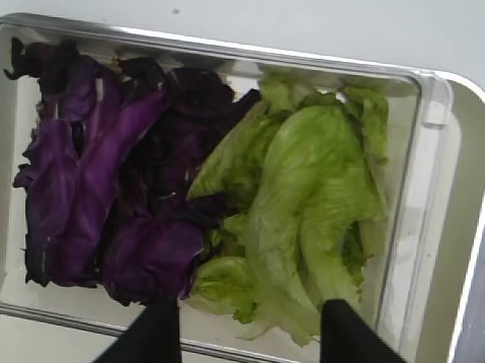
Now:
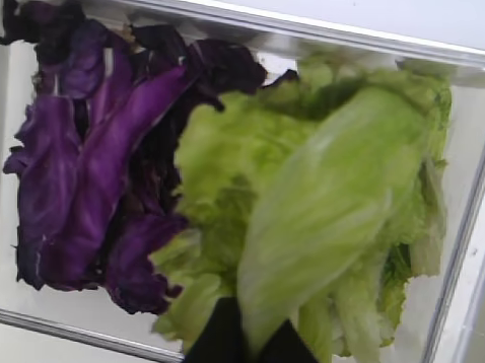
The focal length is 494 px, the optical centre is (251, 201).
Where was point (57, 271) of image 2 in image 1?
[60, 269]
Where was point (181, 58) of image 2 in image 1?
[160, 83]
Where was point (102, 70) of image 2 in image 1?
[95, 96]
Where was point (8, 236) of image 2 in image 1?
[17, 244]
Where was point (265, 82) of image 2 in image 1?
[233, 100]
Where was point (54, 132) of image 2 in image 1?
[55, 149]
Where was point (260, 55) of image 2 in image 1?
[228, 78]
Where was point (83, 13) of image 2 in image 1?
[77, 51]
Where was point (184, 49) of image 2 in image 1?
[162, 76]
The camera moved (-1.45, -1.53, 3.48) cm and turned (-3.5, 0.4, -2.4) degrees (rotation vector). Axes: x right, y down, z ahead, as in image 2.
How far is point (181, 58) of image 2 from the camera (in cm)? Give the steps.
In image 1: (160, 83)
Lens distortion: small
Corrected for the turn = (160, 83) rotated by (3.5, -0.4, 2.4) degrees = (161, 47)
Disparity in x = 161 - 181 = -20 px
Pixels from centre = 161 - 251 = -90 px
Depth = (focal length * move right - pixels from centre * move ahead) / disparity = (494 * (-1.45) - (-90) * 3.48) / (-20) = (-716.3 - (-313.2)) / (-20) = -403.1 / (-20) = 20.2 cm
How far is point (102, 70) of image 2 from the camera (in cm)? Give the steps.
In image 1: (95, 96)
Lens distortion: small
Corrected for the turn = (95, 96) rotated by (3.5, -0.4, 2.4) degrees = (94, 57)
Disparity in y = 57 - 70 = -13 px
Pixels from centre = 57 - 201 = -144 px
Depth = (focal length * move down - pixels from centre * move ahead) / disparity = (494 * (-1.53) - (-144) * 3.48) / (-13) = (-755.82 - (-501.12)) / (-13) = -254.7 / (-13) = 19.6 cm
